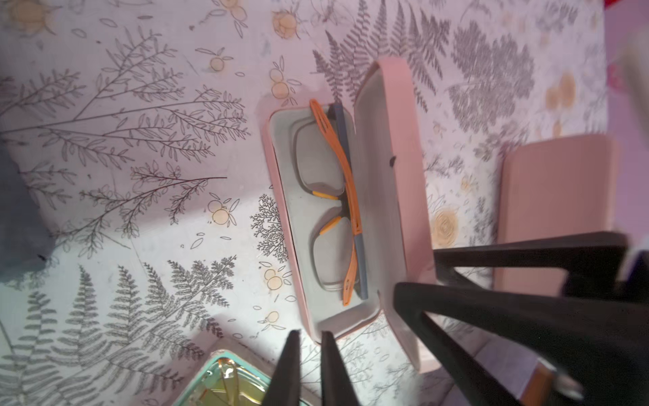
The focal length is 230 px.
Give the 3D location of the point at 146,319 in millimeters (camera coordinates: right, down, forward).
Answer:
(-108, 65, 143)

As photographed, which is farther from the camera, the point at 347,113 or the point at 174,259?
the point at 347,113

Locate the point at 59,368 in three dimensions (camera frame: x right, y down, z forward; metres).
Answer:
(-0.148, 0.084, 0.129)

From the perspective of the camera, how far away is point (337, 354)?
3.08 inches

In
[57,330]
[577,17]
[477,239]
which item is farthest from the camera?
[577,17]

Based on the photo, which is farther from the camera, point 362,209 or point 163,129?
point 362,209

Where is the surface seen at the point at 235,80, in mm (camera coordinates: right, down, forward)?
(-56, -84, 156)

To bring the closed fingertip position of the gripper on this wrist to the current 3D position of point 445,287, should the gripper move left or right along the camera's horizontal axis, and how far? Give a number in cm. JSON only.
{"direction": "right", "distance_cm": 5.4}

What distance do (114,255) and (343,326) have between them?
17.0 centimetres

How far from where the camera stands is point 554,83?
29.4 cm

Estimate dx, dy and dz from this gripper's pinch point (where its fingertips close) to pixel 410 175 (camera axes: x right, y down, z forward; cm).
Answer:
(4.6, -6.6, 1.7)

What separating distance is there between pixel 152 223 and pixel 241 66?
0.114 m

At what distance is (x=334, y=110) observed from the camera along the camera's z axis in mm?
182

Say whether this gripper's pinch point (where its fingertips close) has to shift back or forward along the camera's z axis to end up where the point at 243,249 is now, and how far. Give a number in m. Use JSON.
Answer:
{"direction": "forward", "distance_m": 0.067}

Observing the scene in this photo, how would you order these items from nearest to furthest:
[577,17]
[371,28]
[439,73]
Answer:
[371,28]
[439,73]
[577,17]

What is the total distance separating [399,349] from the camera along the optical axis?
0.219 meters

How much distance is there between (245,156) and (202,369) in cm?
13.9

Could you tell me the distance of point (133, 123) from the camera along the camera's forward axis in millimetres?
136

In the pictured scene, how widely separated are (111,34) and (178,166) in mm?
77

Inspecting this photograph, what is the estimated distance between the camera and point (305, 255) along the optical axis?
179mm

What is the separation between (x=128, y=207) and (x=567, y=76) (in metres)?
0.506

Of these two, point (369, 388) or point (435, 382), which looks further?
point (435, 382)

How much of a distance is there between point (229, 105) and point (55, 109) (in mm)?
90

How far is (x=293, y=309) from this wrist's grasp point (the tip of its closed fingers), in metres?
0.088

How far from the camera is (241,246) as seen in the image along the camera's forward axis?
0.533 feet

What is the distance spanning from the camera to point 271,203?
0.169 meters

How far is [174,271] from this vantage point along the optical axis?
0.486ft
